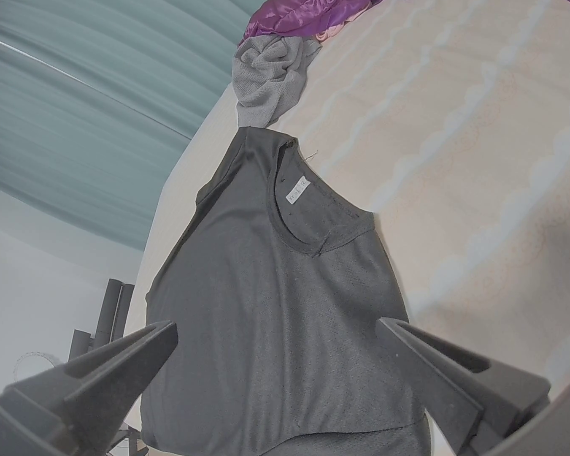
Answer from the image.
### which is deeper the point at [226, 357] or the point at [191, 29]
The point at [191, 29]

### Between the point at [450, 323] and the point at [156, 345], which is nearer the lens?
The point at [156, 345]

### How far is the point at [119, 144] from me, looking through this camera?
1.434 metres

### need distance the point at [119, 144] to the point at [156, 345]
2.020 metres

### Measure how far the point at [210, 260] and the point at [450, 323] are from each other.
0.323 metres

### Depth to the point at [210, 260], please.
0.344 metres

